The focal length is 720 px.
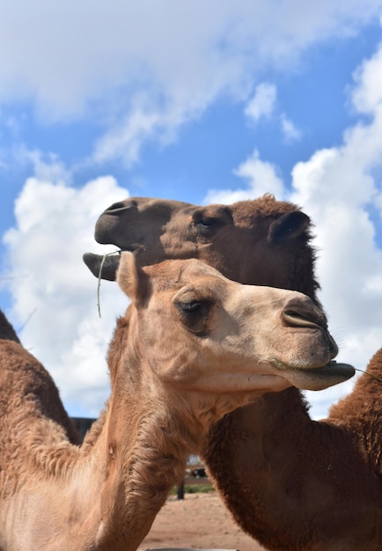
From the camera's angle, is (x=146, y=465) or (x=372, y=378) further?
(x=372, y=378)

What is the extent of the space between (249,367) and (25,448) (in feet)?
5.04

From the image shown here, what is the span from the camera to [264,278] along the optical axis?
4.93 metres

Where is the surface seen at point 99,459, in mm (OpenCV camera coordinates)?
(-415, 836, 3303)

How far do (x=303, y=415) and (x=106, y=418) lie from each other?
65.3 inches

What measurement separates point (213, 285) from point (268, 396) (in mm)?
1642

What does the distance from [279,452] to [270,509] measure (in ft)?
1.17

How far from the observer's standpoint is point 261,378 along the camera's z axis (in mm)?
3006

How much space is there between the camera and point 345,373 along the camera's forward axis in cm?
283

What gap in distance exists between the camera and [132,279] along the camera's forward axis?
3473mm

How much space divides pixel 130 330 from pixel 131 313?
0.37 feet

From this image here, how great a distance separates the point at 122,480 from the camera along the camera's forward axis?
3.11 meters

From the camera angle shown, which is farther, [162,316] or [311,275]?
[311,275]

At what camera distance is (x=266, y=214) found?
5.12m

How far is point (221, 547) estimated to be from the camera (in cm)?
912

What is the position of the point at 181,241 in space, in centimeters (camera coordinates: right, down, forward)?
(-6, -23, 496)

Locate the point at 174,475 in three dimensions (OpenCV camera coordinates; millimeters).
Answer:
(-70, 860, 3113)

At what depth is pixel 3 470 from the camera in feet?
12.7

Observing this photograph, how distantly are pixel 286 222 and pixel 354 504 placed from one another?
191 cm

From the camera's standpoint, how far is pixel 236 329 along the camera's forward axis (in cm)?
304

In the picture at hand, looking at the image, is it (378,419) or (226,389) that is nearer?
(226,389)
